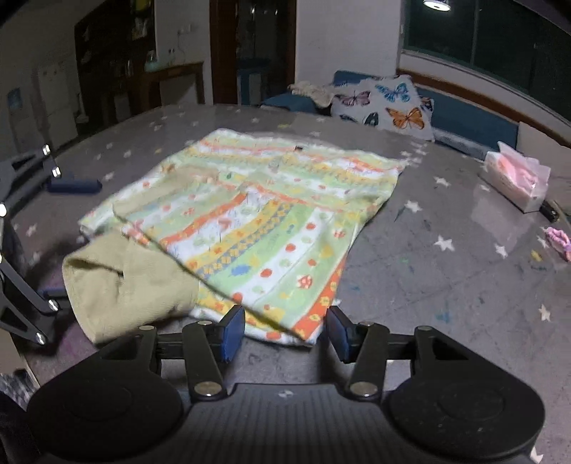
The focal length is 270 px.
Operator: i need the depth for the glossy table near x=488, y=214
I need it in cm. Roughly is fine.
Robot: 29 centimeters
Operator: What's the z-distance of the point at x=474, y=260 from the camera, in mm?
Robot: 222 millimeters
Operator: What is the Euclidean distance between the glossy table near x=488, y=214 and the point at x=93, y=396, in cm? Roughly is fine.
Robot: 42 centimeters
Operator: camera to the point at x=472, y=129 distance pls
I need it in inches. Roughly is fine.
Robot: 51 inches
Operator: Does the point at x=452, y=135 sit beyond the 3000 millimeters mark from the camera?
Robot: Nope
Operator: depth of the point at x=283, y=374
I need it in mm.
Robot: 148 millimeters
